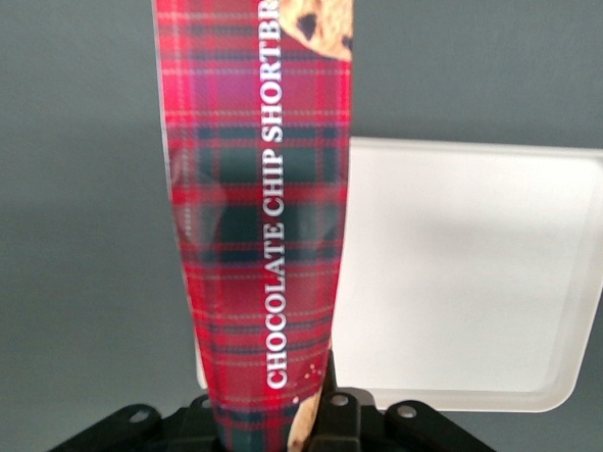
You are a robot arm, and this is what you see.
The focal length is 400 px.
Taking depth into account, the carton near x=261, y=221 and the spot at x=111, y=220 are 325 millimeters apart.
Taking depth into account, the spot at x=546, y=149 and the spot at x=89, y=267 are 417 millimeters apart.
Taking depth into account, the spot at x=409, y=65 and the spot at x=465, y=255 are 174 millimeters apart.
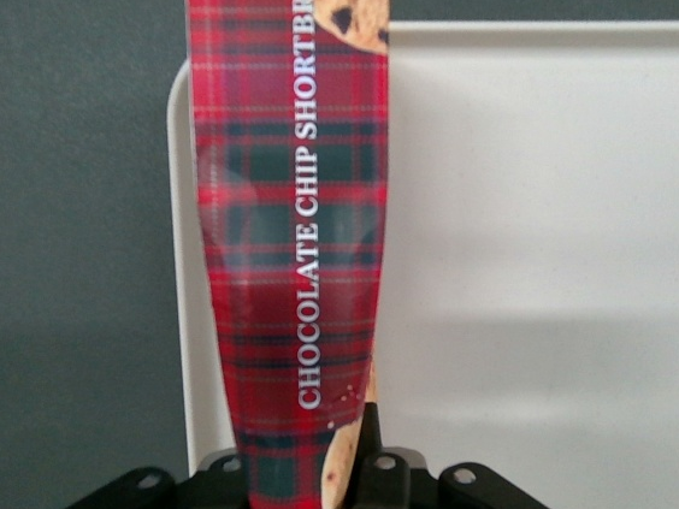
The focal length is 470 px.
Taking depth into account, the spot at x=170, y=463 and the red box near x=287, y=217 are 158 millimeters apart.
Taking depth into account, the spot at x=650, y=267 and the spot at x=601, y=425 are 67 millimeters apart.
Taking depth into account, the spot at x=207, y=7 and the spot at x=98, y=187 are 132 millimeters apart.
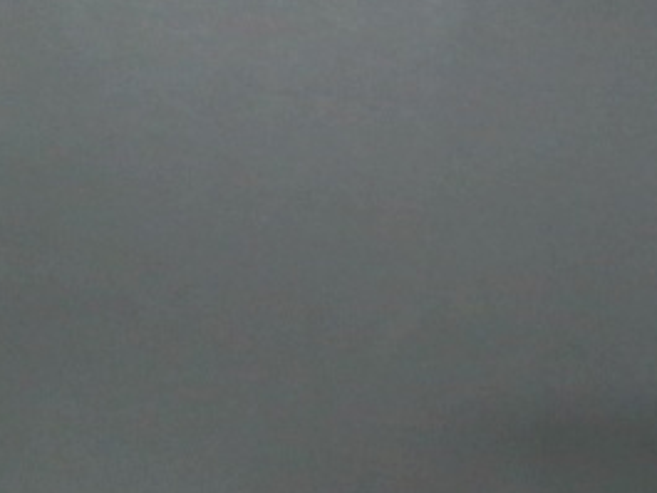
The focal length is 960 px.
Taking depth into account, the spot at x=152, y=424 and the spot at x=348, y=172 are 191 millimeters apart.
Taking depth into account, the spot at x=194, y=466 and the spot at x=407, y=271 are 174 millimeters apart.
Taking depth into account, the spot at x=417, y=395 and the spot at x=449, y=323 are 46 millimeters apart.
